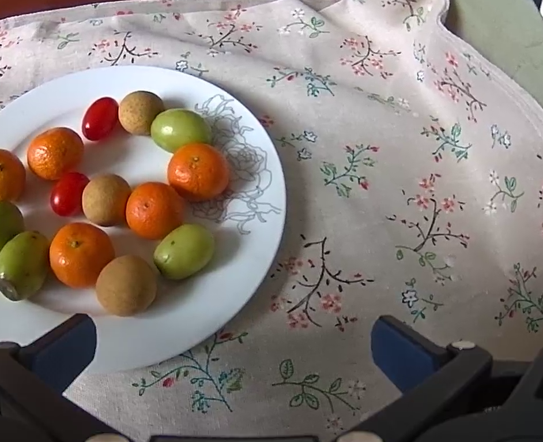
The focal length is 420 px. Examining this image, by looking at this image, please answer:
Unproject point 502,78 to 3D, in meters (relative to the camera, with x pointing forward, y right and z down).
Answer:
(0.216, 0.137, -0.082)

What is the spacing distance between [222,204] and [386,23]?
229 mm

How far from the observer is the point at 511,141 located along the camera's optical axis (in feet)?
0.758

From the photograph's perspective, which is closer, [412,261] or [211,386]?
[211,386]

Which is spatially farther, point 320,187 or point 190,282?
point 320,187

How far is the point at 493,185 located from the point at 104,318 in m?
0.252

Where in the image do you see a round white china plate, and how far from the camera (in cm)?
(255, 199), 23.5 cm

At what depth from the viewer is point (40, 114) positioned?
249 mm

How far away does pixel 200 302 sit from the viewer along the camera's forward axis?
0.664ft

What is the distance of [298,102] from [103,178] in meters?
0.145

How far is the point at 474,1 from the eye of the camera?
0.802 ft

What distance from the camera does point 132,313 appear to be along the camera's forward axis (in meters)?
0.187

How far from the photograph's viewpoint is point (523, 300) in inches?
9.25

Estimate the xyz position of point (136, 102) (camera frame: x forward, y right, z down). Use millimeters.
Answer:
(240, -80, -71)

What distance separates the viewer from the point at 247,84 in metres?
0.289

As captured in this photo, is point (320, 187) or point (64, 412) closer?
point (64, 412)

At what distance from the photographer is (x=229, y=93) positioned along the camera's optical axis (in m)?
0.284

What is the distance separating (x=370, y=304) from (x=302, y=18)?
0.245 m
